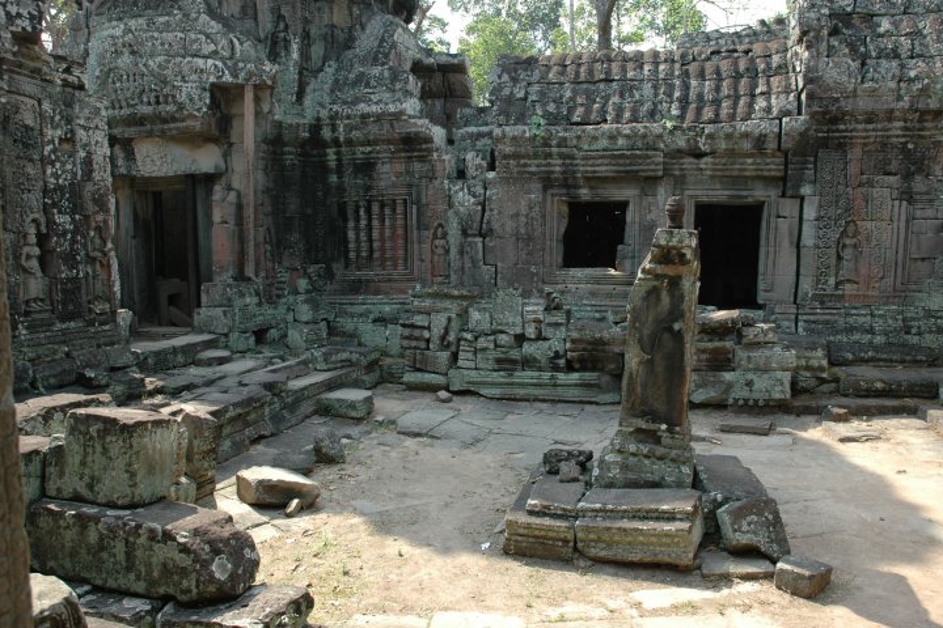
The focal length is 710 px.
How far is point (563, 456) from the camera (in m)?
4.793
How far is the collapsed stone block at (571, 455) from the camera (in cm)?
486.1
